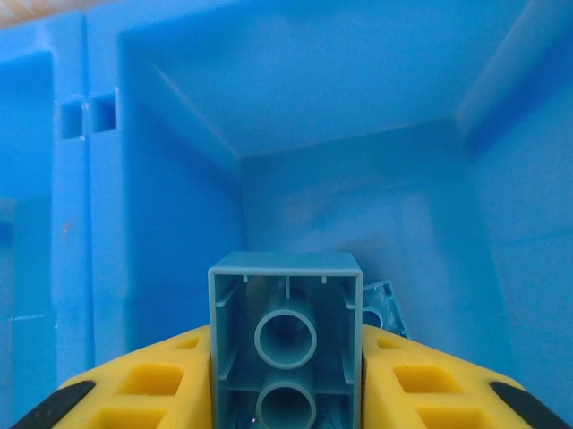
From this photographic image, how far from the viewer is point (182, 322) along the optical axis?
12.4 centimetres

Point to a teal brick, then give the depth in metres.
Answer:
[286,344], 0.083 metres

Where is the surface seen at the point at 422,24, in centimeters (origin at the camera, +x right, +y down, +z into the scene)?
(4.7, -6.7, 12.4)

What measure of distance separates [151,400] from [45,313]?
20.1cm

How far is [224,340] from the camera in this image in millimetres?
78

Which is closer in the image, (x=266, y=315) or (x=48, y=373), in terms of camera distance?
(x=266, y=315)

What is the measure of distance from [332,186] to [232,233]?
0.198 ft

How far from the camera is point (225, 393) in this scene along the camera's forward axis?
0.077m

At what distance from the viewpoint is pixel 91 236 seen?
100mm

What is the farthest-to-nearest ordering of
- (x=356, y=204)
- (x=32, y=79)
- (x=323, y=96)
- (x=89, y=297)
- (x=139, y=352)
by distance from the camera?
(x=356, y=204), (x=323, y=96), (x=32, y=79), (x=89, y=297), (x=139, y=352)

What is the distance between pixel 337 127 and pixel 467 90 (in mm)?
64

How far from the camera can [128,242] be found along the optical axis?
0.100 metres

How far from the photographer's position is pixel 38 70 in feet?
0.394

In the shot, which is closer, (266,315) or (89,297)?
(266,315)

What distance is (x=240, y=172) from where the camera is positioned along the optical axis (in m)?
0.204

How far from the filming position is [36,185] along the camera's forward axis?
0.213 m

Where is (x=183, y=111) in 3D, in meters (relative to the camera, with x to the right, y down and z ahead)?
(-0.045, -0.042, 0.147)

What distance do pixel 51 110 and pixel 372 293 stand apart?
162 mm
